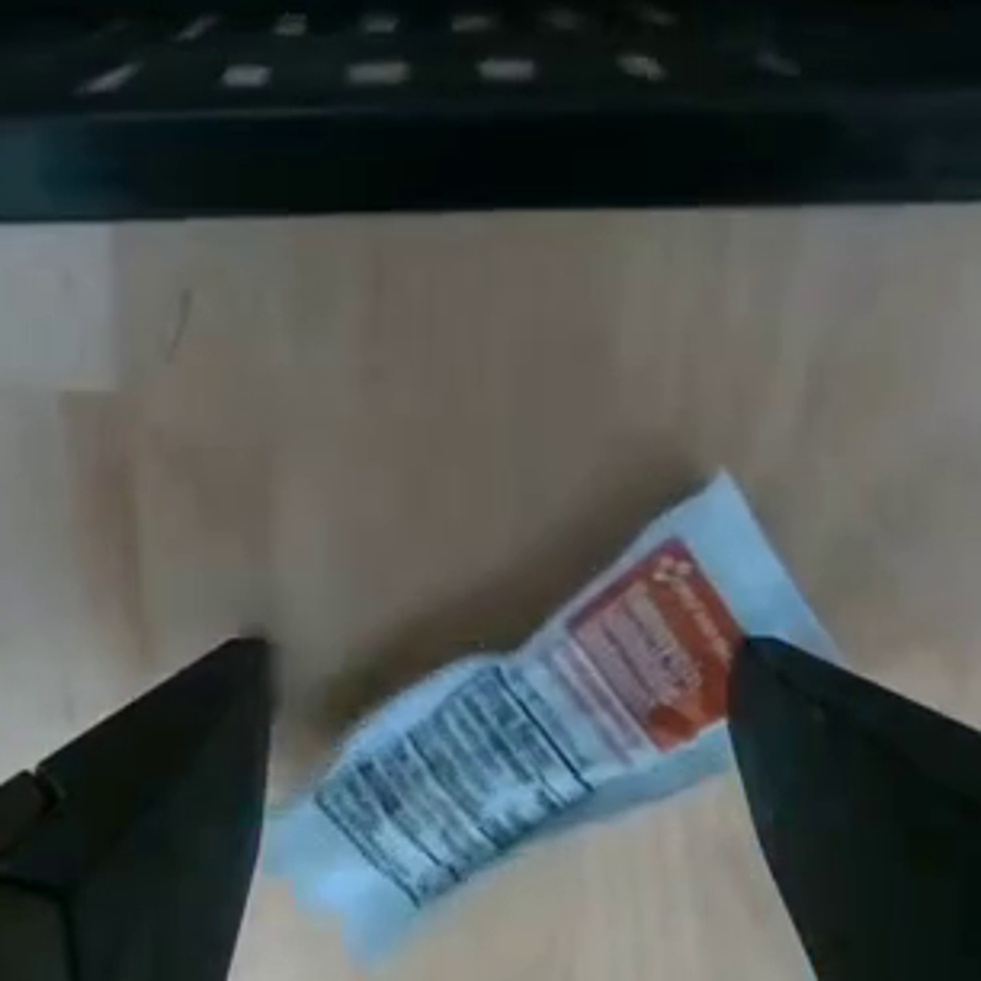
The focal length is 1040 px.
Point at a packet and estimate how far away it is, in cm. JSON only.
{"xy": [559, 732], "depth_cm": 10.8}
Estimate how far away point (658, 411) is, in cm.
10.0
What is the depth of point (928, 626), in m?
0.107
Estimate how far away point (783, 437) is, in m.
0.101
